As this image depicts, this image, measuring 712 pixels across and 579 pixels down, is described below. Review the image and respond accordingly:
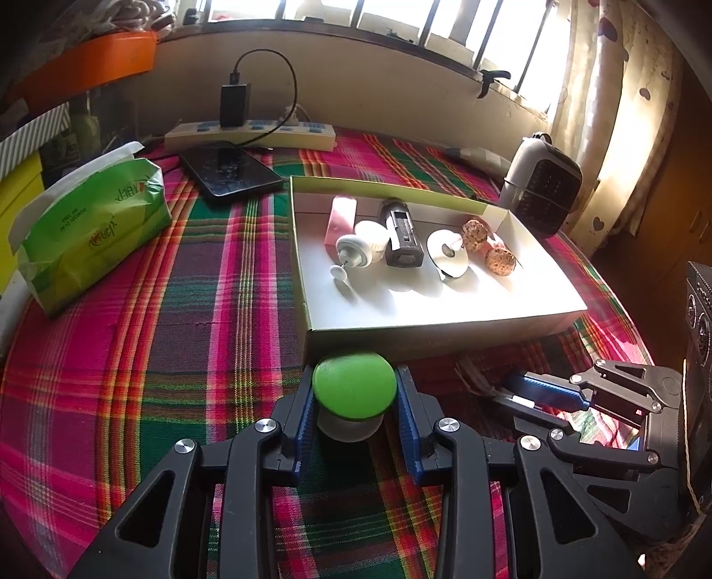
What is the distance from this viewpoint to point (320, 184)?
8.04 inches

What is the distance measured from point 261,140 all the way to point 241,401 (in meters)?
0.340

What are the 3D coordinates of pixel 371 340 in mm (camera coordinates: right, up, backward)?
(7, -17, -121)

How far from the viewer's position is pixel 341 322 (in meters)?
0.158

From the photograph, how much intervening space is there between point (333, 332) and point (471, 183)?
42.8cm

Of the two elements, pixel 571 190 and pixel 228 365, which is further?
pixel 571 190

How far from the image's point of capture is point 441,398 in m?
0.141

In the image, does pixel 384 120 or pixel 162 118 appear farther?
pixel 384 120

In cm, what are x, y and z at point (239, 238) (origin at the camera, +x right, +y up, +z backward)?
(-8.6, 4.7, -18.7)

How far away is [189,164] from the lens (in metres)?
0.237

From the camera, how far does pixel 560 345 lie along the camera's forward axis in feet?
0.634

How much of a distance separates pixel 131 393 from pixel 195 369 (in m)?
0.041

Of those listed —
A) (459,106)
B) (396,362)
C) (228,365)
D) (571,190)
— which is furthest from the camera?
(459,106)

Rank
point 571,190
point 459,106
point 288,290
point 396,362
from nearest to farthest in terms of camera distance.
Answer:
point 396,362
point 288,290
point 571,190
point 459,106

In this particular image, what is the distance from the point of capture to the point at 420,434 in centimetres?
7.3

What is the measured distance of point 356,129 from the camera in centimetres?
47.1

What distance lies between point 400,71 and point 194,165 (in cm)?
42.5

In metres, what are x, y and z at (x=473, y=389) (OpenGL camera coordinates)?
(0.071, -0.052, -0.148)

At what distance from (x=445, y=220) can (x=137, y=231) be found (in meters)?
0.273

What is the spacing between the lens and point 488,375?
0.518 feet

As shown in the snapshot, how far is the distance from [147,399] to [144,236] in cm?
12.3

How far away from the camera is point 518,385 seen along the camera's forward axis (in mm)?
143

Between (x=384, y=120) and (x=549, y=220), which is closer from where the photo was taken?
(x=549, y=220)
